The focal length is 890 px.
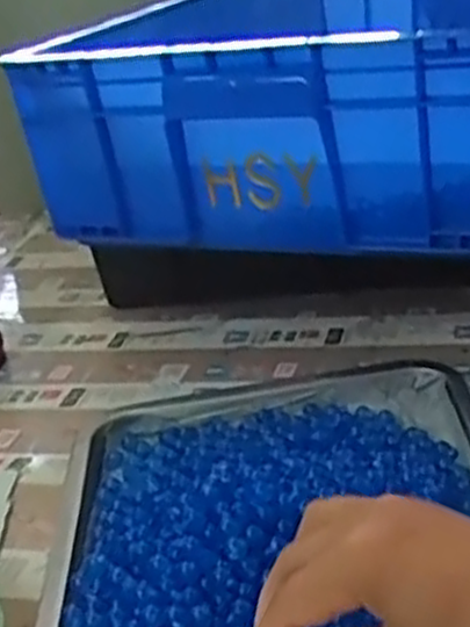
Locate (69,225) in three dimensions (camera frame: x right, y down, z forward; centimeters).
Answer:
(-13.0, -6.8, 71.5)

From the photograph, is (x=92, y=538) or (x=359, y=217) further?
(x=359, y=217)

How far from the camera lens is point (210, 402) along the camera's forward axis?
0.616 metres

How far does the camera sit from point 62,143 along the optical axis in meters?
0.686

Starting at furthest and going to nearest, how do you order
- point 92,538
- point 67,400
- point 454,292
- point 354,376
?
1. point 454,292
2. point 67,400
3. point 354,376
4. point 92,538

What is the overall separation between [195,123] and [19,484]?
272 millimetres

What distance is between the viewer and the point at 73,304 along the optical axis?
865 millimetres

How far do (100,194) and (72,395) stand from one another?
0.156m

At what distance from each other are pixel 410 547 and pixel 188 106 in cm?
38.7

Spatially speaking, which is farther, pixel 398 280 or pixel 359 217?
pixel 398 280

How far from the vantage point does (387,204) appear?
1.970ft

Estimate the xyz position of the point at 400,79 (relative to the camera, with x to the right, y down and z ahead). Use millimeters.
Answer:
(103, -144, 553)

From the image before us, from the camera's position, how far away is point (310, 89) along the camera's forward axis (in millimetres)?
579

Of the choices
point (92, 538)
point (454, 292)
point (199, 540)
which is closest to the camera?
point (199, 540)

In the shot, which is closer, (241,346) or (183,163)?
(183,163)

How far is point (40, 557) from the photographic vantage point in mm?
520

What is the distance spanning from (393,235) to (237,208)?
4.72 inches

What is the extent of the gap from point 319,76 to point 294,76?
0.017 m

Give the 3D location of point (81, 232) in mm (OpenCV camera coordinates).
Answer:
(-120, -63, 715)

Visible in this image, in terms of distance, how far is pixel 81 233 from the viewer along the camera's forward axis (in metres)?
0.715

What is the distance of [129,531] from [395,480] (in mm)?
151

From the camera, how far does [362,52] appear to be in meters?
0.555

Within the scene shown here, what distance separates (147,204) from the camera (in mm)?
679
